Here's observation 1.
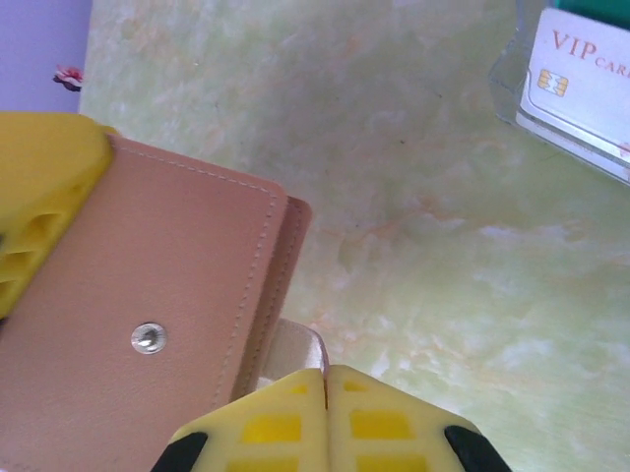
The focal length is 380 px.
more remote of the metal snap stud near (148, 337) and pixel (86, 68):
Pixel (86, 68)
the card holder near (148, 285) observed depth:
11.0 cm
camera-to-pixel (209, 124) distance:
32.9 cm
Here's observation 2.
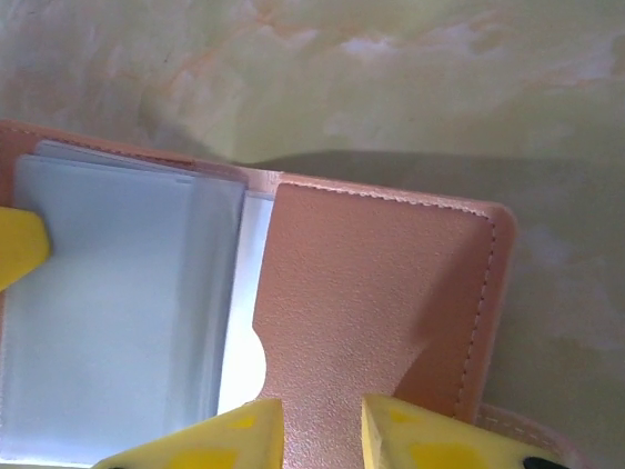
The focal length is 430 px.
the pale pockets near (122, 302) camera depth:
12.5 cm
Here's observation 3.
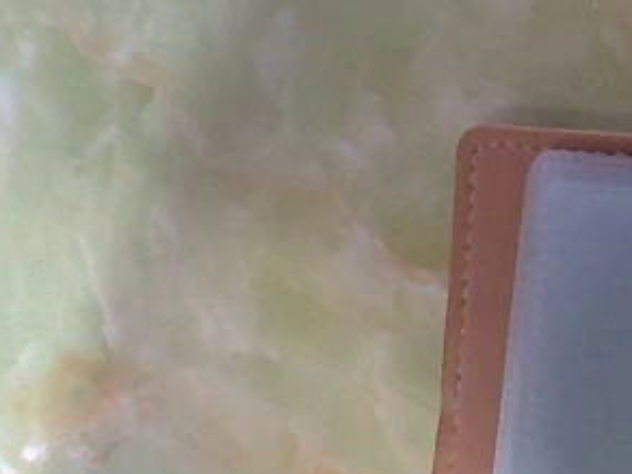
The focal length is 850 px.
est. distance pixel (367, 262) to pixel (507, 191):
3.4 cm
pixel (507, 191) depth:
12.5 cm
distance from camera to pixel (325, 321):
15.9 cm
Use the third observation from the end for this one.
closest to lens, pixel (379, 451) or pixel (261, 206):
Pixel (379, 451)
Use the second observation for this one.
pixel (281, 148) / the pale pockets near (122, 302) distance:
6.5 cm
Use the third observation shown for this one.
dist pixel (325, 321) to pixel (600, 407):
6.2 cm
